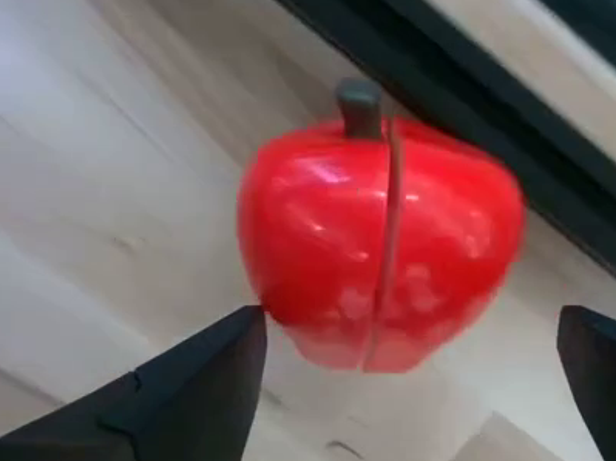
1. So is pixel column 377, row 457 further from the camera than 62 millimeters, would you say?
yes
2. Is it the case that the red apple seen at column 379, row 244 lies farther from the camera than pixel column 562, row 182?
no
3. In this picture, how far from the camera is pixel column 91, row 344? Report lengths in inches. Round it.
about 6 inches
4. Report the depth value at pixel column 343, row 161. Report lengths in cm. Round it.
about 10 centimeters
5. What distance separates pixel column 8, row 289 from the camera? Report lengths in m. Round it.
about 0.16 meters
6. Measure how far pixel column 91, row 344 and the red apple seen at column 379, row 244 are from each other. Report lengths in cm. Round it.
about 10 centimeters
